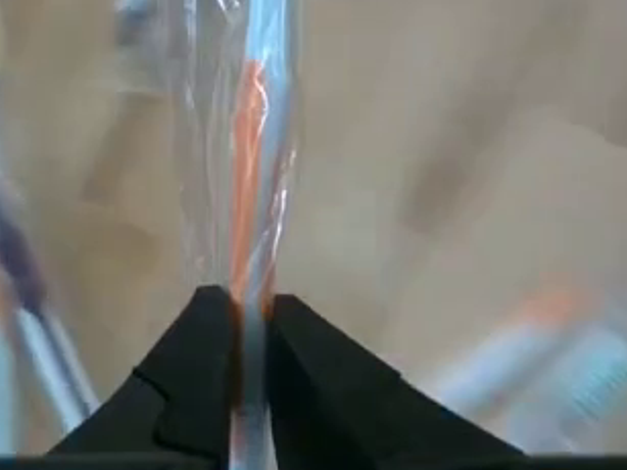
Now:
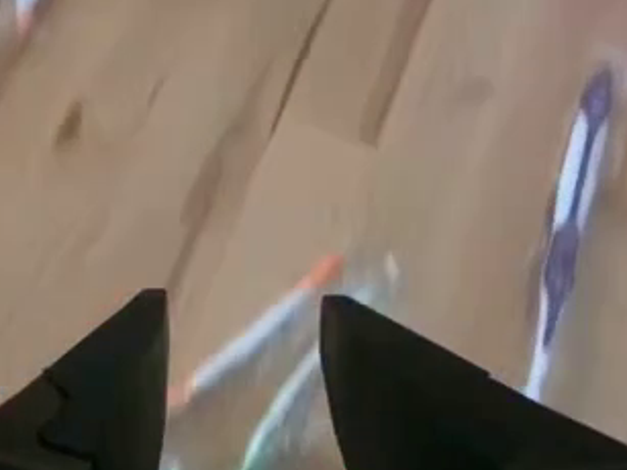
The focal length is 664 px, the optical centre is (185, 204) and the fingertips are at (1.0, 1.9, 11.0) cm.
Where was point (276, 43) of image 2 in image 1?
[532, 12]
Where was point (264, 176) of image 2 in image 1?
[501, 180]
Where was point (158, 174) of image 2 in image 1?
[374, 163]
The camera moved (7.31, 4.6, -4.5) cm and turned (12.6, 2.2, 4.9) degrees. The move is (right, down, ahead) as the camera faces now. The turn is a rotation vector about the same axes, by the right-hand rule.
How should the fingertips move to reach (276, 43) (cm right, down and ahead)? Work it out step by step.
Match in image 1: (532, 12)
Lens distortion: small
Corrected for the turn = (532, 12) rotated by (-12.6, -2.2, -4.9) degrees = (476, 139)
Parallax in x = 476 − 276 = 200 px
Pixels from centre = 476 − 185 = 291 px
Depth = (focal length × move right − pixels from centre × move ahead) ÷ parallax = (664 × 7.31 − 291 × (-4.5)) ÷ 200 = (4853.84 − (-1309.5)) ÷ 200 = 6163.34 ÷ 200 = 30.8 cm
Right of the camera = (x − centre x) × depth ÷ focal length = (276 − 185) × 30.8 ÷ 664 = 4.2 cm
Down from the camera = (y − centre y) × depth ÷ focal length = (43 − 204) × 30.8 ÷ 664 = -7.5 cm
From the fingertips = (right, down, depth) − fingertips = (4.2, -7.5, 30.8) − (1.0, 1.9, 11.0) = (3.2, -9.4, 19.8) cm
If I closed now, would that point be between the fingertips? no
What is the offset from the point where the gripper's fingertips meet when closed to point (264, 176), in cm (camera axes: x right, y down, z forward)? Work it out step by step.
Match in image 1: (501, 180)
Lens distortion: small
Corrected for the turn = (501, 180) rotated by (-12.6, -2.2, -4.9) degrees = (477, 300)
Parallax in x = 477 − 264 = 213 px
Pixels from centre = 477 − 185 = 292 px
Depth = (focal length × move right − pixels from centre × move ahead) ÷ parallax = (664 × 7.31 − 292 × (-4.5)) ÷ 213 = (4853.84 − (-1314)) ÷ 213 = 6167.84 ÷ 213 = 29.0 cm
Right of the camera = (x − centre x) × depth ÷ focal length = (264 − 185) × 29.0 ÷ 664 = 3.5 cm
Down from the camera = (y − centre y) × depth ÷ focal length = (176 − 204) × 29.0 ÷ 664 = -1.2 cm
From the fingertips = (right, down, depth) − fingertips = (3.5, -1.2, 29.0) − (1.0, 1.9, 11.0) = (2.5, -3.1, 18.0) cm
If I closed now, would that point be between the fingertips? no
